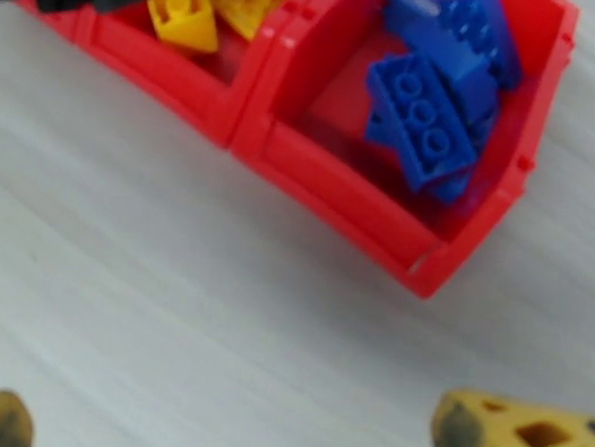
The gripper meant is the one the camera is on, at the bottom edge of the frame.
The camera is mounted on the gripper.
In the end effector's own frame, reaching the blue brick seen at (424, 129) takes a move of 8.8cm right, 1.4cm up and 14.5cm forward.
